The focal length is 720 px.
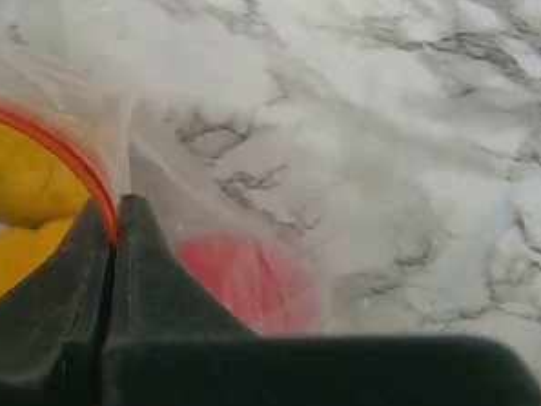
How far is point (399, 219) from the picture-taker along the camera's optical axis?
0.360 m

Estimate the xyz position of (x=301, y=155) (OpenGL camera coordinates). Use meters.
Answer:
(0.014, 0.024, -0.363)

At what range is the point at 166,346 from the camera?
35 mm

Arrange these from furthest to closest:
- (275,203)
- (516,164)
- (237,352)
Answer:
(275,203)
(516,164)
(237,352)

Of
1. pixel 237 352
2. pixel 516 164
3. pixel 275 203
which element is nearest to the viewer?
pixel 237 352

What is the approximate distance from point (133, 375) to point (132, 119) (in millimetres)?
352

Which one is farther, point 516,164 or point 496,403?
point 516,164

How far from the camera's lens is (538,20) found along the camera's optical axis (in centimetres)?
33.5

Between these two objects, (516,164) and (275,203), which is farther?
(275,203)

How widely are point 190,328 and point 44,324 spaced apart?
0.016 m

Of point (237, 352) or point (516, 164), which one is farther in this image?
point (516, 164)

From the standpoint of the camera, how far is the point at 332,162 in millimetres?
361

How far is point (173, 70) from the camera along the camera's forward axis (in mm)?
367

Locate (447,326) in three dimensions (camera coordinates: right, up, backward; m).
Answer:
(0.081, -0.057, -0.365)

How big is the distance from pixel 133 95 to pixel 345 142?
0.367 feet

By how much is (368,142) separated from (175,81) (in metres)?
0.102

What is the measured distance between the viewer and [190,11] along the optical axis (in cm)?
36.1

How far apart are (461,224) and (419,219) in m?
0.019

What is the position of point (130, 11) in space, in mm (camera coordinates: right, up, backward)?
(-74, 101, -366)

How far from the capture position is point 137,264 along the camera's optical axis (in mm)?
102

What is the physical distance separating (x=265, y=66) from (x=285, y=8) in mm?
30

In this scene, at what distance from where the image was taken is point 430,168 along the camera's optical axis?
0.354m

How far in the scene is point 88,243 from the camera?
4.34 inches
